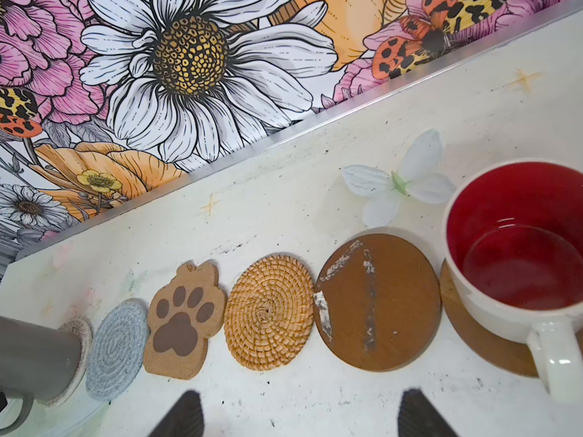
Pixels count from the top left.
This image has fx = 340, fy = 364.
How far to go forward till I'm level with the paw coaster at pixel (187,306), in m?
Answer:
0.243m
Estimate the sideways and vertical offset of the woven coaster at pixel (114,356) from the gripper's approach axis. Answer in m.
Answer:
left: 0.222m; down: 0.239m
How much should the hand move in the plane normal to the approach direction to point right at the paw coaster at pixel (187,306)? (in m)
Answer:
left: 0.126m; down: 0.174m
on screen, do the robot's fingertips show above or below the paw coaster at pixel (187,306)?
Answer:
below
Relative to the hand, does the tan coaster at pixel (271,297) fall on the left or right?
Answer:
left
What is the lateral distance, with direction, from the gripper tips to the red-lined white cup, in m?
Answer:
right: 0.165m
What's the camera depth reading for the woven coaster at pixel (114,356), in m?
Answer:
0.410m
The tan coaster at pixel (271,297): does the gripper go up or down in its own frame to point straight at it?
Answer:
down
